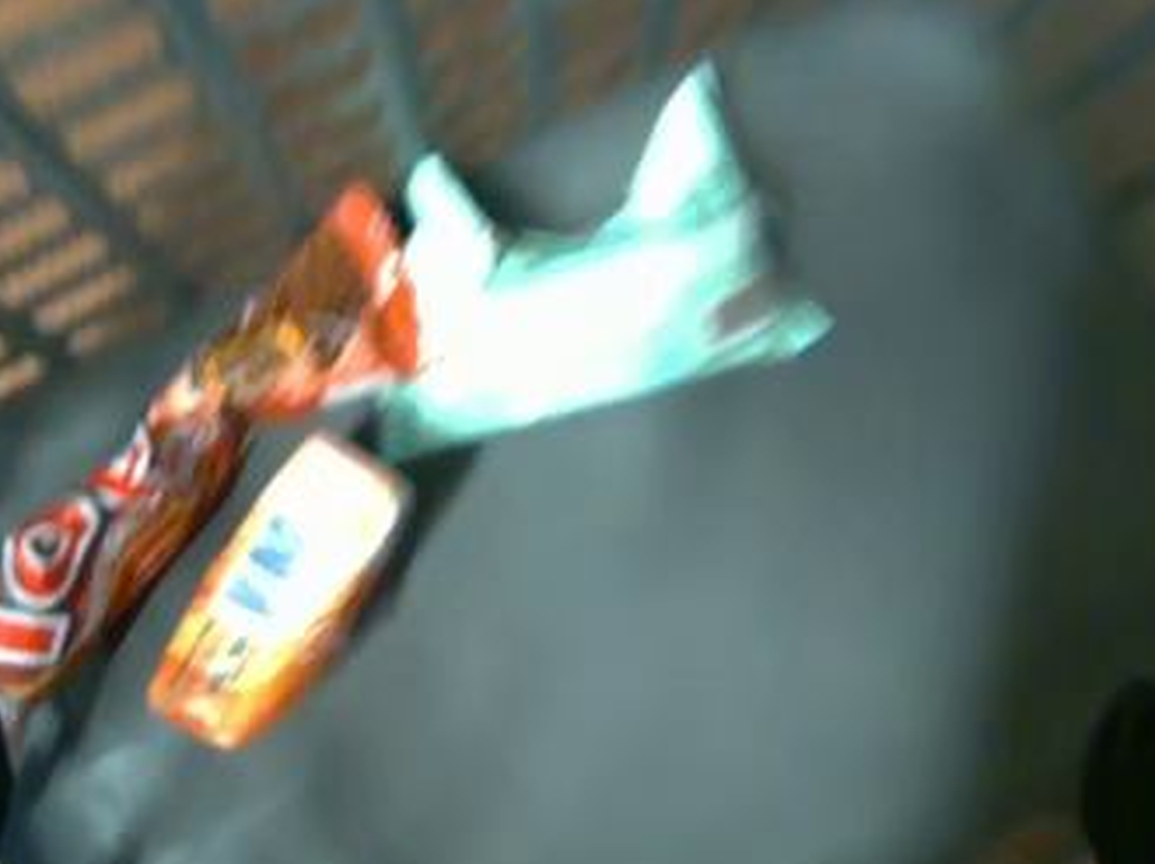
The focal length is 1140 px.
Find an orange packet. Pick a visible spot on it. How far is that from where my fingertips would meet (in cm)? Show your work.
Where the fingertips would meet: pixel (526, 747), depth ≈ 9.5 cm
Orange packet: pixel (285, 589), depth ≈ 26.9 cm
Forward = object depth - fingertip depth = 26.9 - 9.5 = 17.4 cm
Right of the fingertips ≈ -5.9 cm
Down from the fingertips ≈ 2.4 cm
Straight-line distance = √(forward² + right² + down²) = √(17.4² + (-5.9)² + 2.4²) = 18.5 cm
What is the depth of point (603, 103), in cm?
32.7
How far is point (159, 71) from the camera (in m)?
0.210
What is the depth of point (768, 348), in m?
0.333
